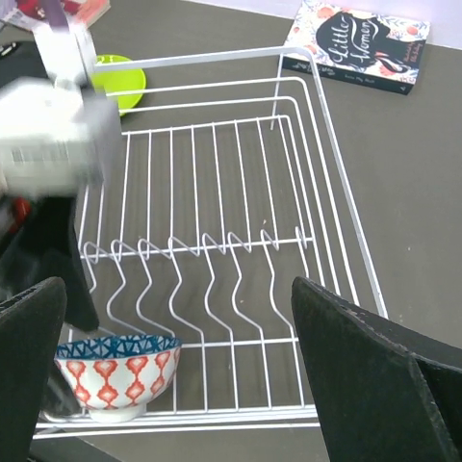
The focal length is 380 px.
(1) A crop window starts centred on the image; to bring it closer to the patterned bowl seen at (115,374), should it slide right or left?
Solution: left
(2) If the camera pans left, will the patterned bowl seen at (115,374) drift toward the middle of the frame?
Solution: yes
